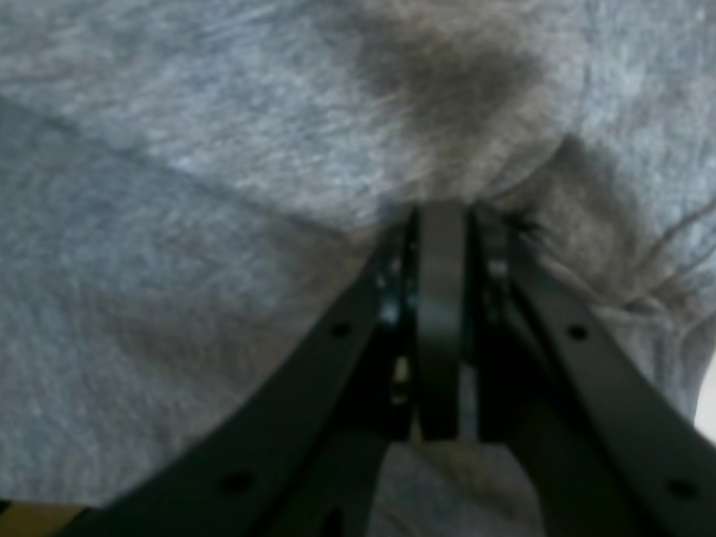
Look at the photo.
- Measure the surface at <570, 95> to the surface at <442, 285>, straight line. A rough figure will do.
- 5cm.
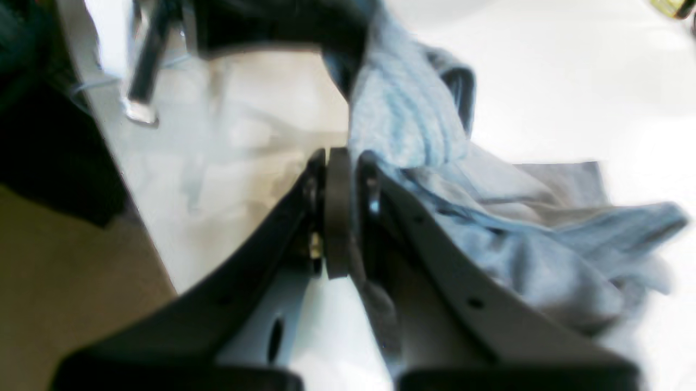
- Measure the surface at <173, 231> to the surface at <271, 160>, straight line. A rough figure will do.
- 12cm.
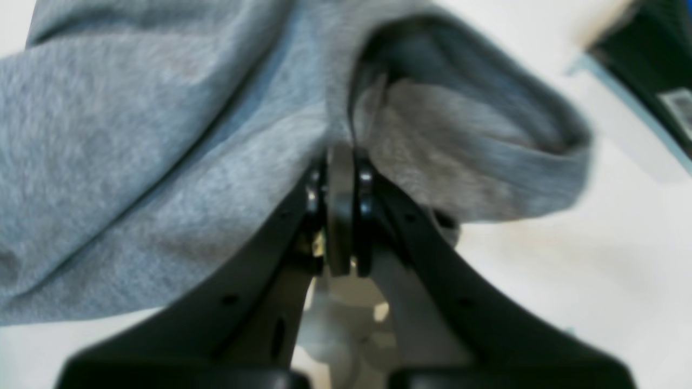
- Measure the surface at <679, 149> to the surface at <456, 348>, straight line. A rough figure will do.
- 16cm.
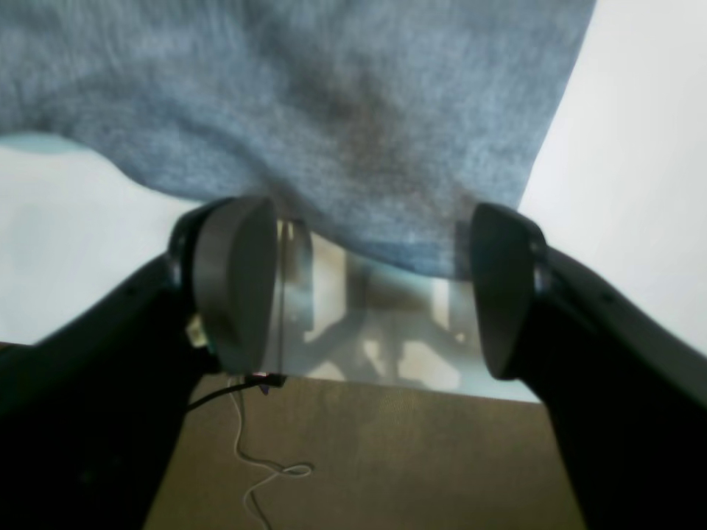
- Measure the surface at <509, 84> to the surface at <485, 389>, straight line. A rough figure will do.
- 13cm.
